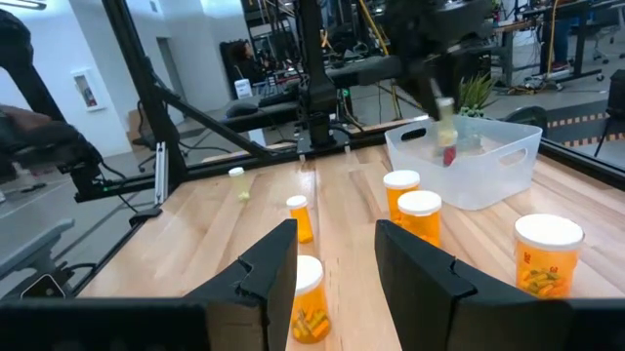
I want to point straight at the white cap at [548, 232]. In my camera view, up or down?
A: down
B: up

A

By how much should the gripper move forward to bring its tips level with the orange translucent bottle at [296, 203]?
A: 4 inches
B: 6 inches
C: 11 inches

C

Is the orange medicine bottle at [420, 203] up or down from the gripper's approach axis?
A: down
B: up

A

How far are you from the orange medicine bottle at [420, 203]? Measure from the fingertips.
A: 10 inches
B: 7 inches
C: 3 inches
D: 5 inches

A

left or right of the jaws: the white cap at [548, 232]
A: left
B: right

B

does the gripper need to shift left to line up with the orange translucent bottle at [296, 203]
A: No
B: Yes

B

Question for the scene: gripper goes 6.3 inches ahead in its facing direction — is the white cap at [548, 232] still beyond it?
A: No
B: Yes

A

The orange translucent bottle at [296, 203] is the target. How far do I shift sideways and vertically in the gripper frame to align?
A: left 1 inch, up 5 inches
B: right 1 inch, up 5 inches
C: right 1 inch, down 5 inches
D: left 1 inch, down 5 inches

D

